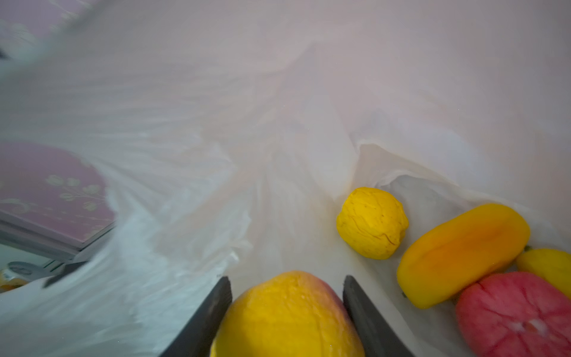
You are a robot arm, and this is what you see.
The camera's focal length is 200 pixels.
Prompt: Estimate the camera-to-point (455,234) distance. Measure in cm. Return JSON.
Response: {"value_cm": 19}

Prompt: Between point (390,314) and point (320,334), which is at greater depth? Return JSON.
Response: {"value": "point (390,314)"}

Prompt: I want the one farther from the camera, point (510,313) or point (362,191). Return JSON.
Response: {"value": "point (362,191)"}

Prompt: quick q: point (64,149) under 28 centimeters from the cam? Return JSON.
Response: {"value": false}

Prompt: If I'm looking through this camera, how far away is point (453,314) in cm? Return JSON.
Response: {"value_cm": 19}

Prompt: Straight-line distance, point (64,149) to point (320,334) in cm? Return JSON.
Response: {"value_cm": 51}

